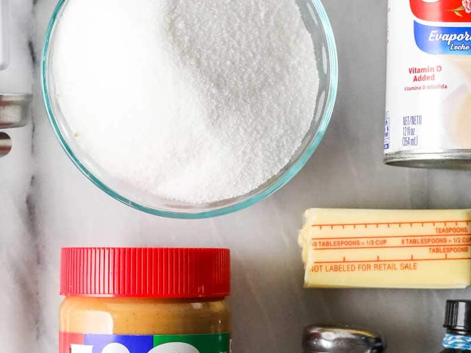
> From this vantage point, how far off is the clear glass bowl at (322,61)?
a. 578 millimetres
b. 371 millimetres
a
